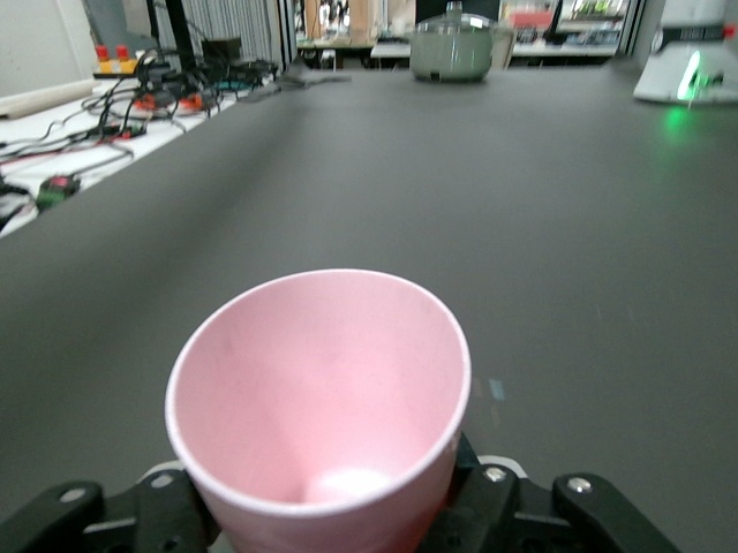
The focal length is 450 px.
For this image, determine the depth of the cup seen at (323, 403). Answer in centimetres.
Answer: 15.7cm
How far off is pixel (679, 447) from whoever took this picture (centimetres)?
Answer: 20.4cm
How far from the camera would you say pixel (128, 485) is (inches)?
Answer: 7.6in
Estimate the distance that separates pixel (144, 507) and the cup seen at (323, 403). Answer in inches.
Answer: 2.6in
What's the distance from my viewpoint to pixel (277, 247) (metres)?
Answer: 0.393m
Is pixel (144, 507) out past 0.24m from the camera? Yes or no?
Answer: no
